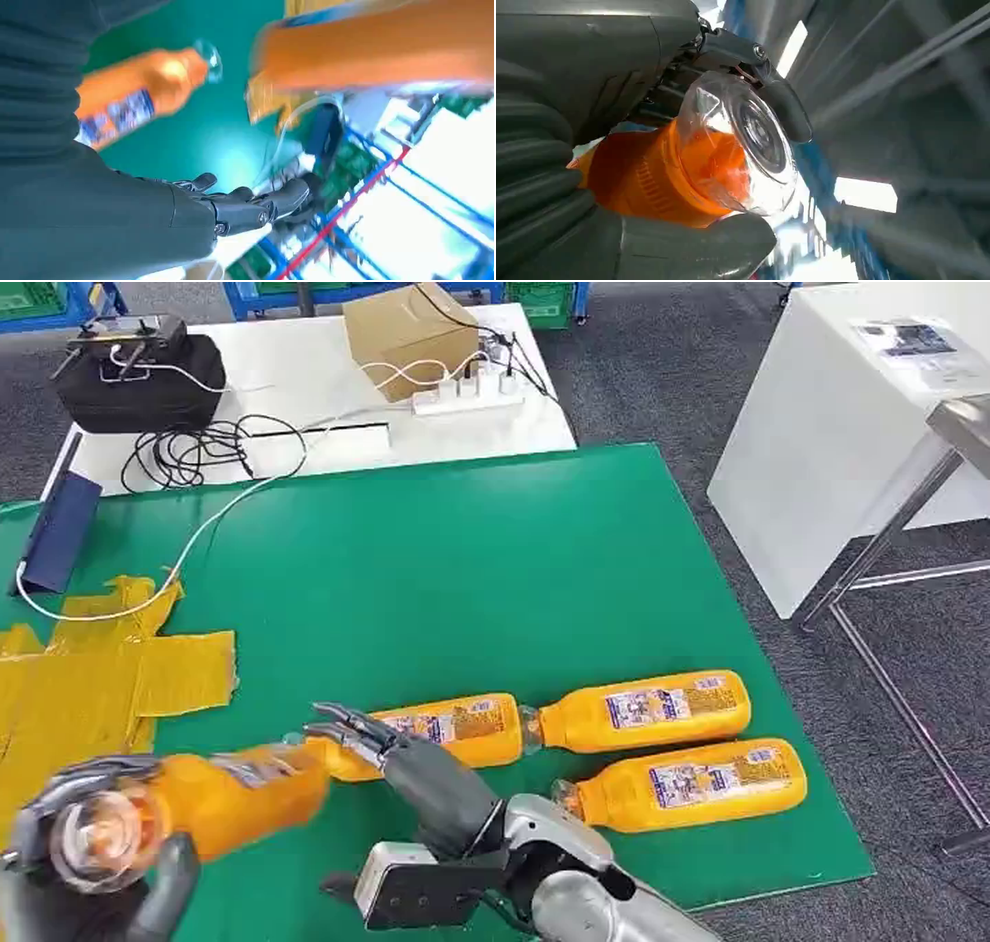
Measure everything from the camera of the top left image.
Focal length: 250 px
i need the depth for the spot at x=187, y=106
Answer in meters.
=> 0.46
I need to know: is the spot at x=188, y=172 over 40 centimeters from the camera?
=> yes
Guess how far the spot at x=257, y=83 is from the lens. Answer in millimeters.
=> 553
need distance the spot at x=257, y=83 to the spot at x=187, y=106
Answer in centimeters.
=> 17
